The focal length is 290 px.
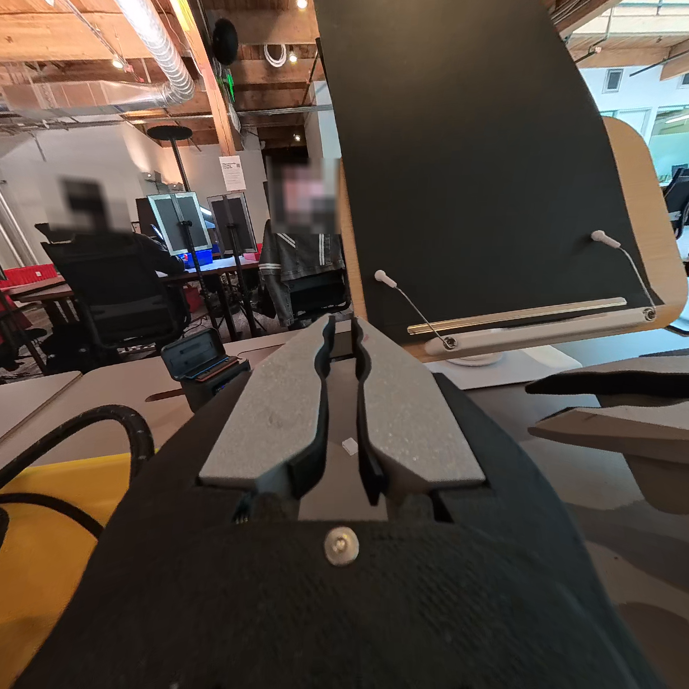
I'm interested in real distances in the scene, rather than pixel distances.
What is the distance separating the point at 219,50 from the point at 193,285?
2846 mm

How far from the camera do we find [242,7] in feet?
11.870

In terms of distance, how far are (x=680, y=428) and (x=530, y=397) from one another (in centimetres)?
20.3

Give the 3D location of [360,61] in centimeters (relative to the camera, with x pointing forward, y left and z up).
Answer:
(32.7, -1.8, 32.0)

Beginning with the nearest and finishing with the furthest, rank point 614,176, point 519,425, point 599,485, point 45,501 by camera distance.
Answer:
point 45,501 < point 599,485 < point 519,425 < point 614,176

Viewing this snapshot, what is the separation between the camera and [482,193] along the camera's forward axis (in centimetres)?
29.5

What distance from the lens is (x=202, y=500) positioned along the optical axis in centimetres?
6.0

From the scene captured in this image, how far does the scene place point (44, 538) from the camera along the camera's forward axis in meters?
0.155

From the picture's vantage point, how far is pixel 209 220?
1.982 metres

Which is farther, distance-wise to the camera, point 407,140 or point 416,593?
point 407,140

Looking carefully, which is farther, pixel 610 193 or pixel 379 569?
pixel 610 193

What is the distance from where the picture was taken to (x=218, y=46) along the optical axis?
3.461 m

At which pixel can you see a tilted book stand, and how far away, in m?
(484, 186), 0.296 m

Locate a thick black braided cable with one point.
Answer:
(138, 429)

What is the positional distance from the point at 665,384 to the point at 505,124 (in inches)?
11.74

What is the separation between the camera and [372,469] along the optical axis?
7.2 centimetres

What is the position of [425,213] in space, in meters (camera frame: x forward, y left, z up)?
(0.289, -0.081, 0.131)

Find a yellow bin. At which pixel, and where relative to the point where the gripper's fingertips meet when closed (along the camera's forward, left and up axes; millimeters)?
(56,522), offset (1, 153, -109)

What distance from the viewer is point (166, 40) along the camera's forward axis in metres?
2.831

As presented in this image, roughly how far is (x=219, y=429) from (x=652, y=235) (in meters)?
0.434
